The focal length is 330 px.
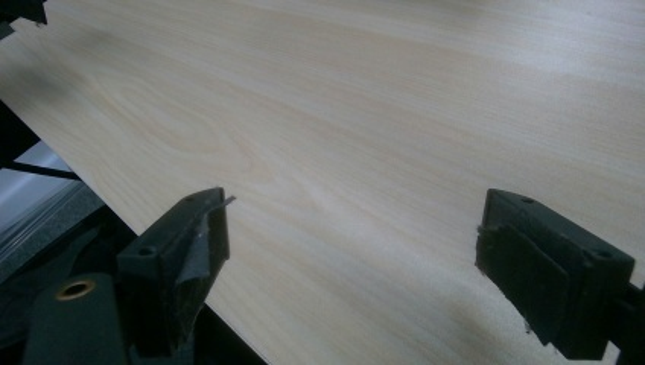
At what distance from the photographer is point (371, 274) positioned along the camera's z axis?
0.135m

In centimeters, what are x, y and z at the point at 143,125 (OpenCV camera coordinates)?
(-12.3, -3.9, 22.8)

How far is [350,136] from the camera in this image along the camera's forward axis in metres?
0.176

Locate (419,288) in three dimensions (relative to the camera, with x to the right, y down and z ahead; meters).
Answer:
(0.038, 0.041, 0.127)

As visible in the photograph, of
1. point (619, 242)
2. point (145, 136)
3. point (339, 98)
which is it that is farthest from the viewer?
point (145, 136)

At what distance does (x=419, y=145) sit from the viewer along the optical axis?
162 mm

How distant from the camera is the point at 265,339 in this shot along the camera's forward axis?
0.131m

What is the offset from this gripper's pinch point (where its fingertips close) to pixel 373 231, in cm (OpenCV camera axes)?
(1.4, 1.5, 3.2)

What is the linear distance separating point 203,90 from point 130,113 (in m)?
0.058

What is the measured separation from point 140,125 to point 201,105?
4.6cm

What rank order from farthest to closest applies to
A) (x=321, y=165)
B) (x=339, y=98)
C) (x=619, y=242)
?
1. (x=339, y=98)
2. (x=321, y=165)
3. (x=619, y=242)

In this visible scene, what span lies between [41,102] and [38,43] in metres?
0.122

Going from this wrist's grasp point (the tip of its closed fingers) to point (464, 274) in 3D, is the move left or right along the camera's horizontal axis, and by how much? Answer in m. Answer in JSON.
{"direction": "right", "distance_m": 0.046}

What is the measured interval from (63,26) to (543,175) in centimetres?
46.7

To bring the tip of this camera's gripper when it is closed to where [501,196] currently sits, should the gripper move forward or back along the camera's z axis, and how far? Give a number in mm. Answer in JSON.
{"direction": "back", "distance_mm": 24}

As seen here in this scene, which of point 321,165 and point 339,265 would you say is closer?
point 339,265

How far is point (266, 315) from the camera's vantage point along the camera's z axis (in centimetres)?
13.6

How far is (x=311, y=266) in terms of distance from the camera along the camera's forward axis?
0.143m

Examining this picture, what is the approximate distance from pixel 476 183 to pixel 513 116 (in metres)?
0.043

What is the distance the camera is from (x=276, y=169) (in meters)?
0.177

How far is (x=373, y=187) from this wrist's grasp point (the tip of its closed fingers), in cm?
4.7

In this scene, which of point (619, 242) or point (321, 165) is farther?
point (321, 165)

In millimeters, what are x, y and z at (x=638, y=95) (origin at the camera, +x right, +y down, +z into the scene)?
(142, -39, 148)

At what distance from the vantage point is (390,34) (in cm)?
21.4

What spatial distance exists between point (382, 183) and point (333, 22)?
14.2cm

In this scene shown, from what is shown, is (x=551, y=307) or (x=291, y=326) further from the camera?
(x=291, y=326)

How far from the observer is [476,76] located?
17.7 cm
